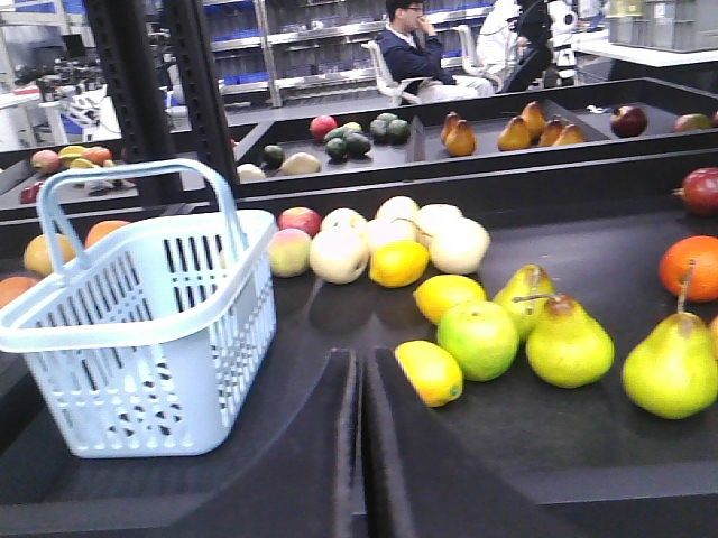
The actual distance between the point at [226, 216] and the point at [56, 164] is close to 150 cm.
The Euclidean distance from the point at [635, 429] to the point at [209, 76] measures 86 cm.
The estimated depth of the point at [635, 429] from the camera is 47 cm.
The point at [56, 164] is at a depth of 175 cm.
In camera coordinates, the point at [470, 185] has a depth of 98 cm.
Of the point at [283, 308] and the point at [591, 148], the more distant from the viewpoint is the point at [591, 148].
